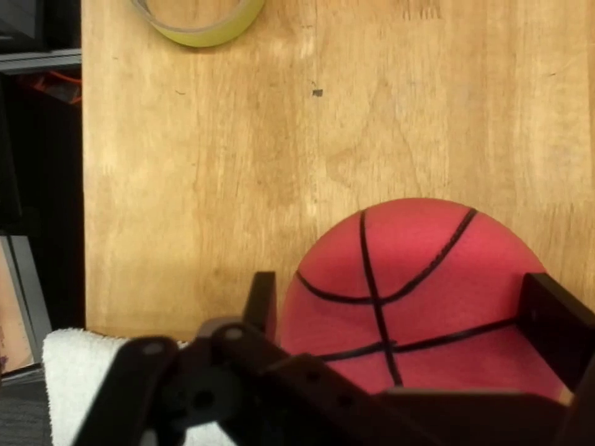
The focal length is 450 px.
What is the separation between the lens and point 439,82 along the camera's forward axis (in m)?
0.258

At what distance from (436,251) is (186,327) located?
0.171m

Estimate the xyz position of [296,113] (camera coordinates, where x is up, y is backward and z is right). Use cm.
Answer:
(6.5, -27.0, 0.0)

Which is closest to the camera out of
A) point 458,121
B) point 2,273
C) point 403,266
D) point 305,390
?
point 305,390

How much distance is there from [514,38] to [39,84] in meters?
1.216

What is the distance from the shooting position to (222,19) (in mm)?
258

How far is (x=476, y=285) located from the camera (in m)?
0.158

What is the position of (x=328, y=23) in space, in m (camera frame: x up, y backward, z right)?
(0.118, -0.269, 0.019)

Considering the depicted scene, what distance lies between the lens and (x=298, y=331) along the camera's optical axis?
0.169 metres

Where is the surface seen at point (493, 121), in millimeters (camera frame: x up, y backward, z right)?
(57, -253, 111)

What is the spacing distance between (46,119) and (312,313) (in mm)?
806

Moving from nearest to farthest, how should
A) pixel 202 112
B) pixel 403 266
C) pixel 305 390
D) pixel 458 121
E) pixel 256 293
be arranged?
pixel 305 390
pixel 256 293
pixel 403 266
pixel 458 121
pixel 202 112

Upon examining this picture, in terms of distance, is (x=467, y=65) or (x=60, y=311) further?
(x=60, y=311)

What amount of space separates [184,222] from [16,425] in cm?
131.8

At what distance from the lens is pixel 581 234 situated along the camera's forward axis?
244mm

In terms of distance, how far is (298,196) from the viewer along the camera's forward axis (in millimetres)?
268

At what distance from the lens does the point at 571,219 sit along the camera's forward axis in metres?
0.246

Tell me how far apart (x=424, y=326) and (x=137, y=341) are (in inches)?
3.77

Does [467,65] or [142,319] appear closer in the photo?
[467,65]

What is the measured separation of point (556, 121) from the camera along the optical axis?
0.814ft

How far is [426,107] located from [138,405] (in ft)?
0.733

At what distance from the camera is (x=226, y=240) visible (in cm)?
27.4

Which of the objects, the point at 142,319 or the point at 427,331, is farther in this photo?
the point at 142,319
